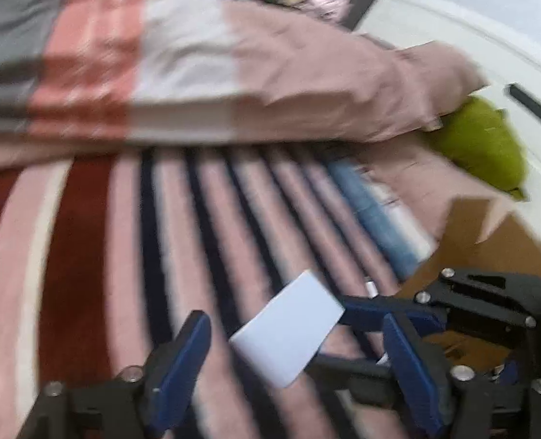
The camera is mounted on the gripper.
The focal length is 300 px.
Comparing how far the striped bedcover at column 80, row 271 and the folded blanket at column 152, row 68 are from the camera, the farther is the folded blanket.
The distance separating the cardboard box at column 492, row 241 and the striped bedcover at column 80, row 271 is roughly 52.3 centimeters.
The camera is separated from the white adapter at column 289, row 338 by 13.5 centimeters.
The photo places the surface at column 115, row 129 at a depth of 37.7 centimeters.
